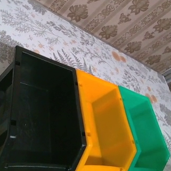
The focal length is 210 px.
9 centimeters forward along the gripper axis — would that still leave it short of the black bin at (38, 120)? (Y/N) Y
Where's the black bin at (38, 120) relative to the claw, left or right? left
